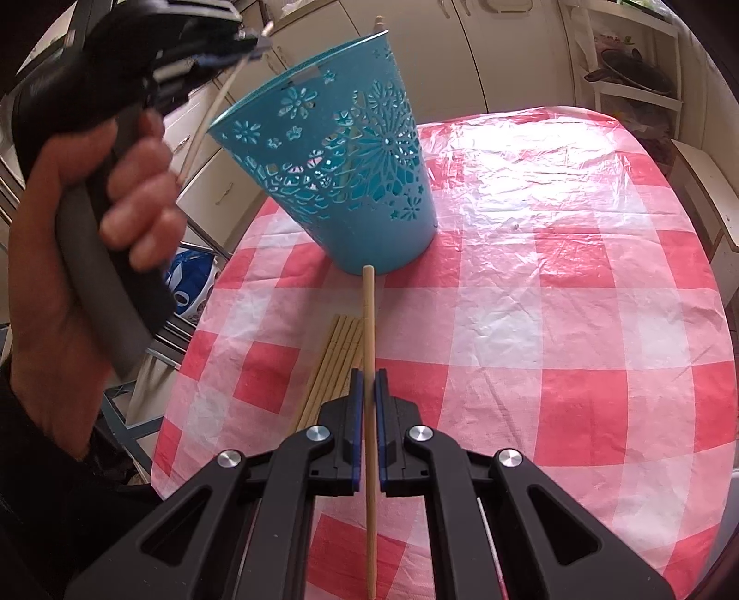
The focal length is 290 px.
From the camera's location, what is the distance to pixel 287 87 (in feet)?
0.297

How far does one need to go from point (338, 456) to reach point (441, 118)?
1239 mm

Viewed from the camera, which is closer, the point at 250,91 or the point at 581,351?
the point at 581,351

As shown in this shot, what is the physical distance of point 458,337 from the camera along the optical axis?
17.1cm

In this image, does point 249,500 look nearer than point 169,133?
Yes

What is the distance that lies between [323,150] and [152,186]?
0.083m

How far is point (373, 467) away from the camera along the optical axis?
11.4 centimetres

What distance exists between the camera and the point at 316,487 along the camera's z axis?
0.217 ft

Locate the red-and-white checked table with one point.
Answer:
(554, 300)

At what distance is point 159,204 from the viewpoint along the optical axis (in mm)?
84

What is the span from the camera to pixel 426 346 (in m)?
0.177

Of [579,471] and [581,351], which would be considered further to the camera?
[581,351]

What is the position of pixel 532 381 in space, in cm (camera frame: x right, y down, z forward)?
(9.1, 4.1, 13.7)

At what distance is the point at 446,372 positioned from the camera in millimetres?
163

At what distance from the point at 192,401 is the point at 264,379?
100 mm

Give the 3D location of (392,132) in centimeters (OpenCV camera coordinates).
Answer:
(1.2, -9.7, 13.3)

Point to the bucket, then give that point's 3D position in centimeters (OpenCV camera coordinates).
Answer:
[350,184], at (-1.1, -6.9, 14.6)

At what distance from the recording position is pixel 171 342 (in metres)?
0.536

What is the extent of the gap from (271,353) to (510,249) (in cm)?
20.5
